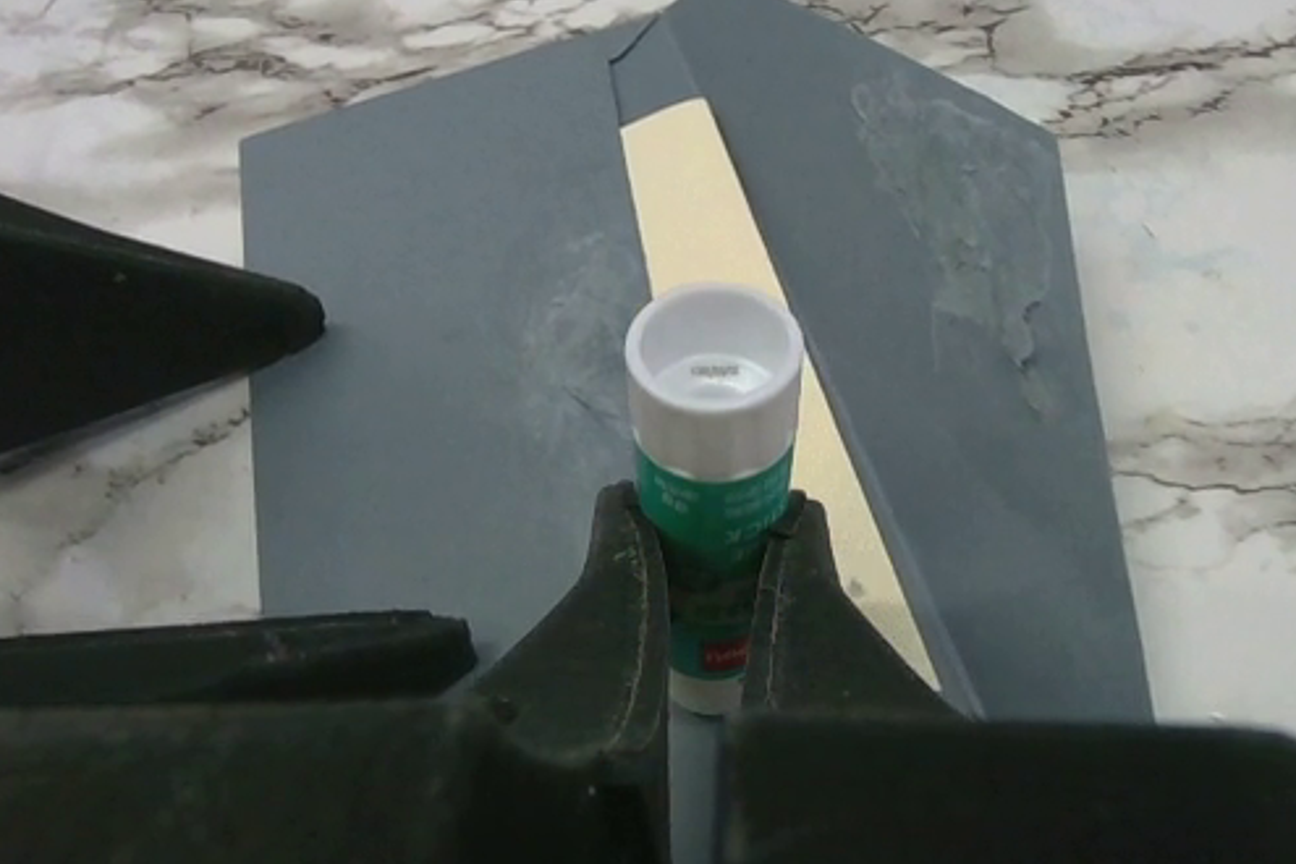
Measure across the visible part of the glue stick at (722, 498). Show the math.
True size ≈ 1.7 cm
Endpoints: (640, 498), (786, 498)
Size in pixels = 786 − 640 = 146 px
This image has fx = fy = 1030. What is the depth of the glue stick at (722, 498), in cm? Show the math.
Distance = focal length × true size ÷ size in pixels = 1030 × 1.7 ÷ 146 = 12.0 cm
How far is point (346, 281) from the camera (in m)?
0.22
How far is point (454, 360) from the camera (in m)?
0.21
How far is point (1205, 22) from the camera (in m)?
0.24
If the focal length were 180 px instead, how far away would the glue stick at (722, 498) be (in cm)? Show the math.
Distance = focal length × true size ÷ size in pixels = 180 × 1.7 ÷ 146 = 2.1 cm
